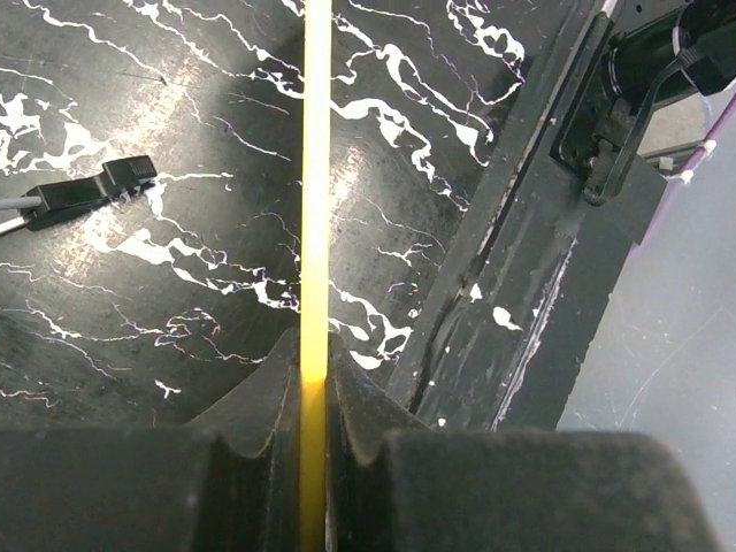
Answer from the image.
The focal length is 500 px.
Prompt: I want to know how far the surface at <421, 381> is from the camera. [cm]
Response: 36.0

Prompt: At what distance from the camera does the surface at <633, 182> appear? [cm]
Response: 43.5

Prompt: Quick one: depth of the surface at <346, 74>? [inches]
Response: 13.1

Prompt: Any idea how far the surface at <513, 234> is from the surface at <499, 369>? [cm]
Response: 10.4

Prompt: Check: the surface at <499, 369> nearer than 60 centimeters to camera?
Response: Yes

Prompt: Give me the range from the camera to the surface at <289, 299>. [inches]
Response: 12.5

